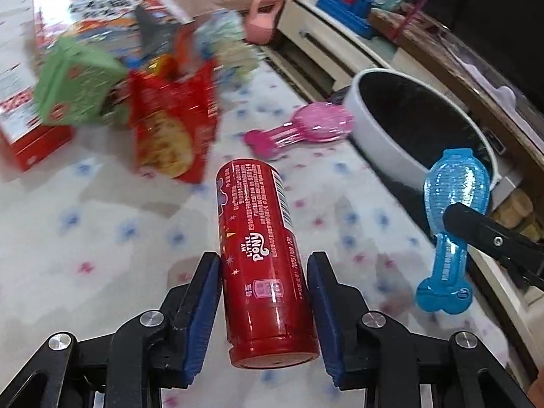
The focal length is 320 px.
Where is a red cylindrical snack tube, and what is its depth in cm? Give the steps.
Position in the image: (264, 265)
Edges: (222, 268), (299, 259)
Apparent size = √((299 − 222)² + (268 − 259)²) = 78 px
Physical size ≈ 2.9 cm
Depth = focal length × physical size ÷ apparent size = 320 × 2.9 ÷ 78 = 11.9 cm
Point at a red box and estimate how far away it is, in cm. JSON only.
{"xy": [21, 131], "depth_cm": 16.1}
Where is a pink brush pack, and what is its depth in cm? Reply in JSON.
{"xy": [308, 126], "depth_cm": 26.4}
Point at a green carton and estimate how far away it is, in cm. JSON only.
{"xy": [77, 90], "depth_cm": 16.3}
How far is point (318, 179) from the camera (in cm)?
24.1
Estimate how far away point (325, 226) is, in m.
0.219
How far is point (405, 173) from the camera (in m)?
0.261
